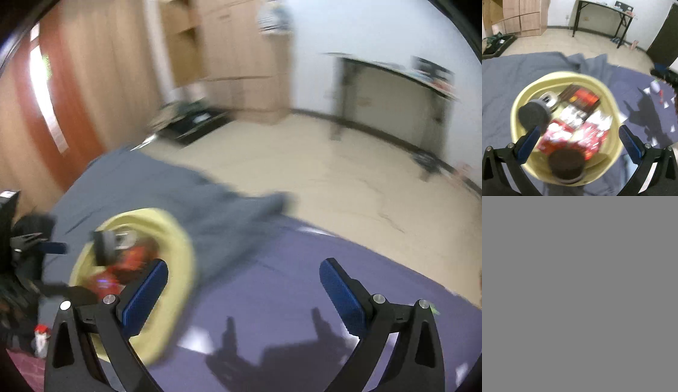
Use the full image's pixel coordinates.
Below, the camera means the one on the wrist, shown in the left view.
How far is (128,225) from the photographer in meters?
0.35

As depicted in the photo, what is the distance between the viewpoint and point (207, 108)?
1773 mm

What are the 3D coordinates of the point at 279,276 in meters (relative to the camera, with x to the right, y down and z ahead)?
(0.056, 0.106, 0.253)

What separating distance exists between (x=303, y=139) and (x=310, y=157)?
0.856 ft

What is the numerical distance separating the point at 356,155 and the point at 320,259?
127.1 centimetres

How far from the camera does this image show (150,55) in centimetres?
135.6

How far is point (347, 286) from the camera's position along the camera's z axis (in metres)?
0.07

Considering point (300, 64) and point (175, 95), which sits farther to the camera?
point (175, 95)

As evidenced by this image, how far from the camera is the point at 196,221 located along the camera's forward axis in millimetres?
328

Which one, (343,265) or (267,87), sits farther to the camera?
(267,87)

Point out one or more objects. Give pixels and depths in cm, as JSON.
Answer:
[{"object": "basin", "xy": [178, 242], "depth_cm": 28.5}, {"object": "purple sheet", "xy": [270, 286], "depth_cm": 24.6}]

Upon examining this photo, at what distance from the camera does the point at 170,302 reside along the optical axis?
22.5 centimetres

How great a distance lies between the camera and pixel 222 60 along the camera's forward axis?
1395mm

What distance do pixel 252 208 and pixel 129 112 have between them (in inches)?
77.54

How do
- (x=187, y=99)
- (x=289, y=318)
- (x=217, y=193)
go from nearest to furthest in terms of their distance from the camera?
(x=289, y=318) → (x=217, y=193) → (x=187, y=99)

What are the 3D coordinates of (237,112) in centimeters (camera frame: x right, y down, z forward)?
(-3.6, -92.1, 174.7)

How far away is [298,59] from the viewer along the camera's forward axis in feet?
4.41

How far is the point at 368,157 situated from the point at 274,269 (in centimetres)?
135.0
